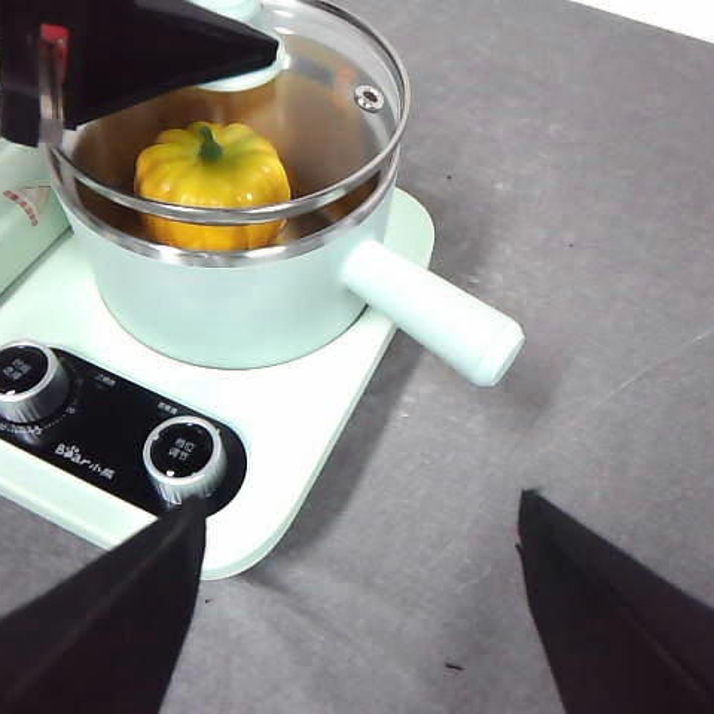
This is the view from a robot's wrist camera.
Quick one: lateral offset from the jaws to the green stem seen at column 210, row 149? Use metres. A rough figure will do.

left: 0.08 m

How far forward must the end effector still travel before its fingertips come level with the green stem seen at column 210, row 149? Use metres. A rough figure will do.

about 0.25 m

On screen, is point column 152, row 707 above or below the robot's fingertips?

below

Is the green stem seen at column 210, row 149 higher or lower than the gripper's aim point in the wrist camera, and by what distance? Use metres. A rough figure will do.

up: 0.05 m

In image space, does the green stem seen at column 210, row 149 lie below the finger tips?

no

